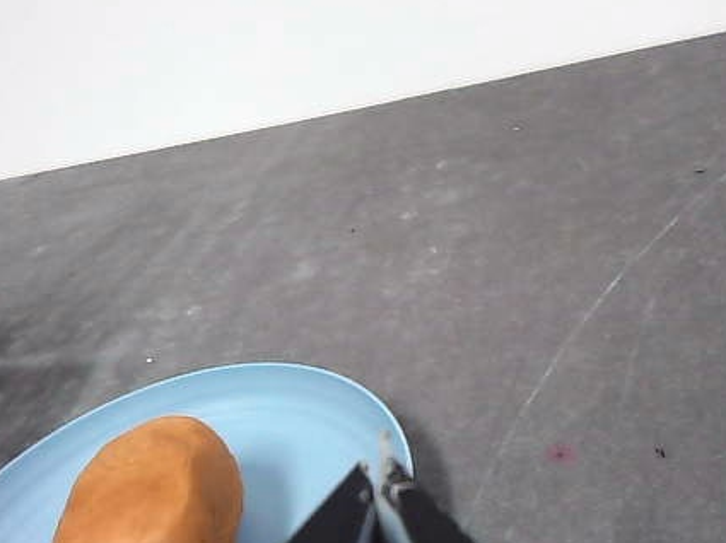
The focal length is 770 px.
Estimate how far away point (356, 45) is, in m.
0.75
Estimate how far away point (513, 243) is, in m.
0.46
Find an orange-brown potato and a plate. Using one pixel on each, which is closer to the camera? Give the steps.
Orange-brown potato: at (151, 518), depth ≈ 24.9 cm
Plate: at (299, 424), depth ≈ 35.1 cm
Comparison: 24.9 < 35.1
Closer: orange-brown potato
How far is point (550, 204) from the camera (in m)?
0.49
